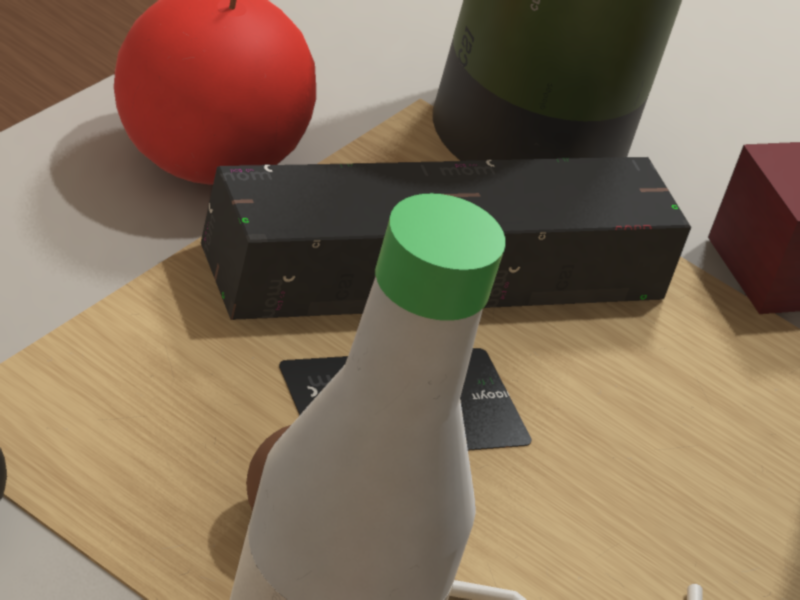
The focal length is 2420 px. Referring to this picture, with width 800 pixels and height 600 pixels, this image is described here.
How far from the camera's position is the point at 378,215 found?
927mm

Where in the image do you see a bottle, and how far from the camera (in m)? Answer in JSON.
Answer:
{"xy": [384, 430], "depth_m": 0.632}

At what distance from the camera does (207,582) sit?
817 millimetres

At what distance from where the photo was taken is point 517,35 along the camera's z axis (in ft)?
3.24

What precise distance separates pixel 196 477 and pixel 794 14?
480 millimetres

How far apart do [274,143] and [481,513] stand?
17.9 centimetres

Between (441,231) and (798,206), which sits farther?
(798,206)

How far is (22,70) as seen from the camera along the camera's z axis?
207.4cm

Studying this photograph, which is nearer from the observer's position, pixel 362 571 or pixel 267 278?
pixel 362 571

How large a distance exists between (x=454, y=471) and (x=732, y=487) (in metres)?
0.29

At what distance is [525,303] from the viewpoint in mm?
967

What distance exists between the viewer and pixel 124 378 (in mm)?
885

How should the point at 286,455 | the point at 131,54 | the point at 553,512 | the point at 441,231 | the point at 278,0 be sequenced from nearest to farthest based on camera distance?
the point at 441,231 → the point at 286,455 → the point at 553,512 → the point at 131,54 → the point at 278,0

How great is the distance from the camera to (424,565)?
2.135ft

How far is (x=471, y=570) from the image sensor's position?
84.9 cm

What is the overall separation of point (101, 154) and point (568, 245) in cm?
19.5

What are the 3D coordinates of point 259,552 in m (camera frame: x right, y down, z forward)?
(-0.039, 0.070, 0.666)

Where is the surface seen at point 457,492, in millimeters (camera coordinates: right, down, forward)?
(15, 52, 652)
